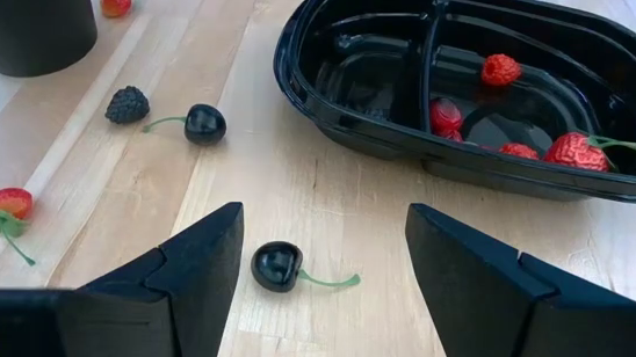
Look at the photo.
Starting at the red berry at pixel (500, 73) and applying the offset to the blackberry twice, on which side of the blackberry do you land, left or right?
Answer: left
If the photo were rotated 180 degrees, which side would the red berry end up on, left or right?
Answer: left
